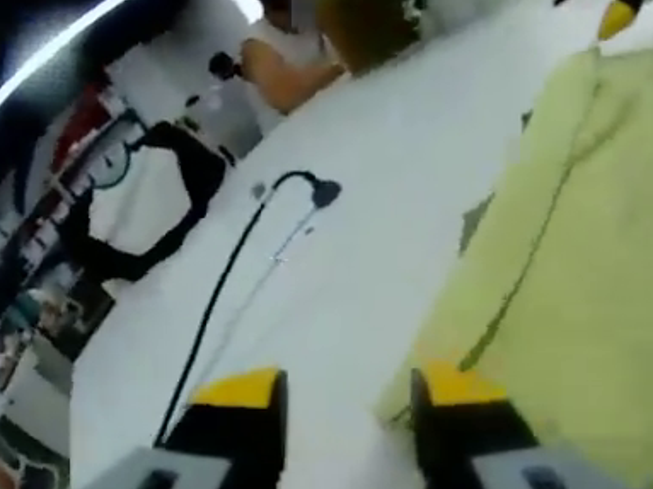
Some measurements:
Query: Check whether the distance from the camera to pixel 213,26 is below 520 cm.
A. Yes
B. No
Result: A.
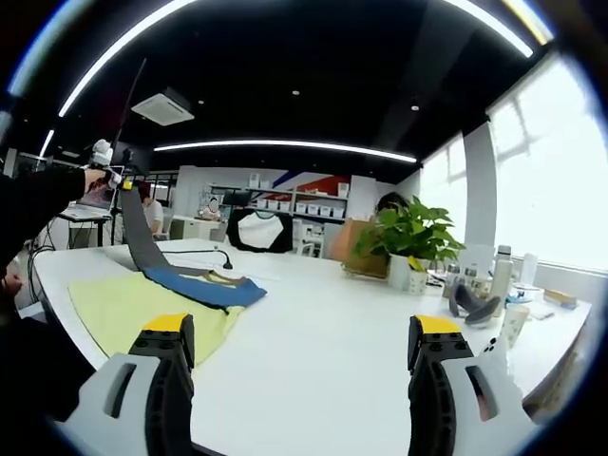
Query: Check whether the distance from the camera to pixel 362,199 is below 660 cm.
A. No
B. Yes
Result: B.
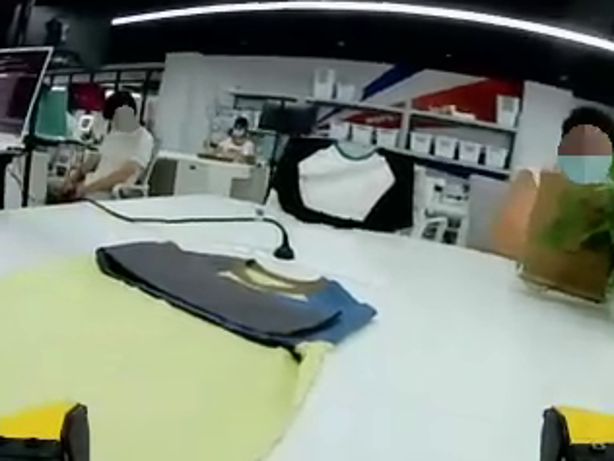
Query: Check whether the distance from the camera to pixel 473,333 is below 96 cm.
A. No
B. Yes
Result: B.
